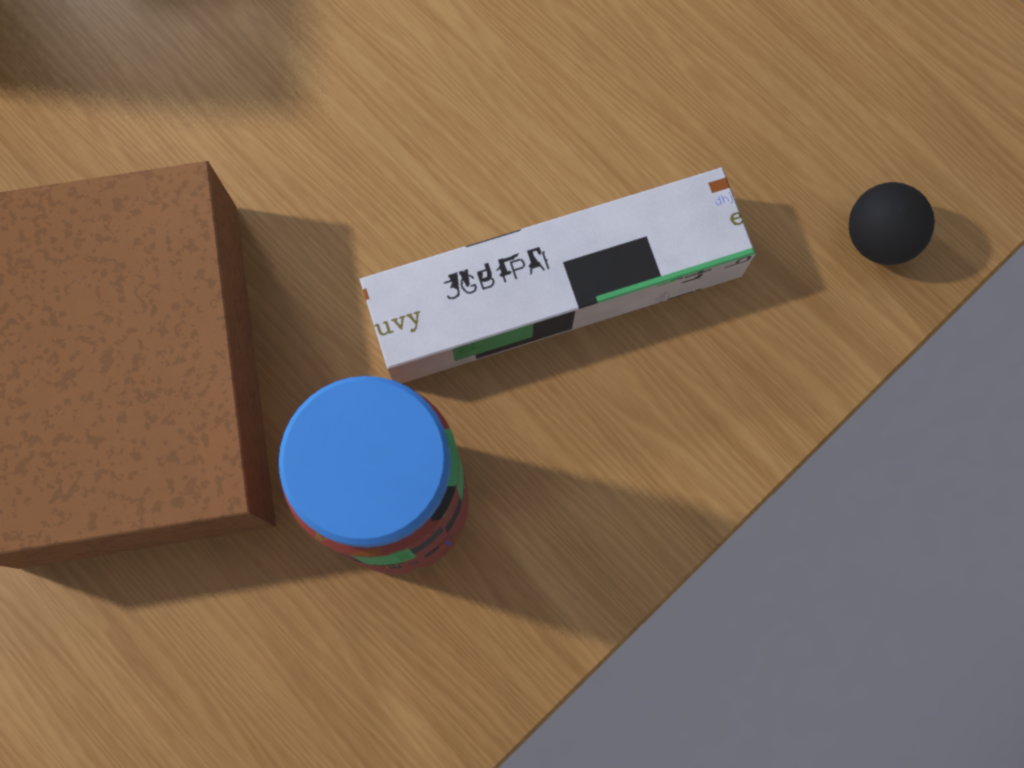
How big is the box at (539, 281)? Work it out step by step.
Actual size ≈ 17.9 cm
Opposite edges: (376, 332), (742, 219)
Size in pixels = √((742 − 376)² + (332 − 219)²) = 383 px
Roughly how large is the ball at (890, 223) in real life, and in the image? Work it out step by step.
Actual size ≈ 3.9 cm
Opposite edges: (861, 253), (921, 193)
Size in pixels = √((921 − 861)² + (253 − 193)²) = 85 px
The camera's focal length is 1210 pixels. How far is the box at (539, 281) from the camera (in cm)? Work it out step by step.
Distance = focal length × actual size / size in pixels = 1210 × 17.9 / 383 = 56.6 cm
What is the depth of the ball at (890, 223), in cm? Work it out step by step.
Distance = focal length × actual size / size in pixels = 1210 × 3.9 / 85 = 55.5 cm
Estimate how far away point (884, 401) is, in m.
1.301
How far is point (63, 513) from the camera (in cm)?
51.4
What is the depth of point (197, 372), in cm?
52.7
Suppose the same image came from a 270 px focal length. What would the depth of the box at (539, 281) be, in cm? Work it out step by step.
Distance = focal length × actual size / size in pixels = 270 × 17.9 / 383 = 12.6 cm
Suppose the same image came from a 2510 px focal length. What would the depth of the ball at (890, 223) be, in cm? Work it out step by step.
Distance = focal length × actual size / size in pixels = 2510 × 3.9 / 85 = 115.2 cm
